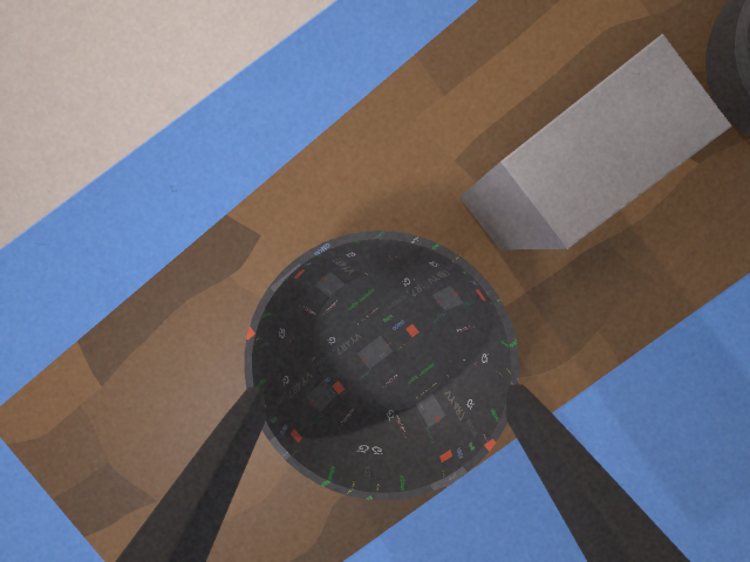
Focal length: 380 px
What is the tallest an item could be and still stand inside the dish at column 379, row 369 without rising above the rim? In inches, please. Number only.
2
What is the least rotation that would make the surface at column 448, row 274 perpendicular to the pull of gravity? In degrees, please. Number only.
68
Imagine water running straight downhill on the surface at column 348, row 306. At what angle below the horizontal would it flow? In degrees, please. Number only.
0
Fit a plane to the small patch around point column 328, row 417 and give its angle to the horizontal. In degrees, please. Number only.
57
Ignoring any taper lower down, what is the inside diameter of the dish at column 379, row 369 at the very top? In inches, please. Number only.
4
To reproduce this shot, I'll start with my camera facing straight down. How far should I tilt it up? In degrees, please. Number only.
5
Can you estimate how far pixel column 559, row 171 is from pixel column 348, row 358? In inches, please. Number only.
6
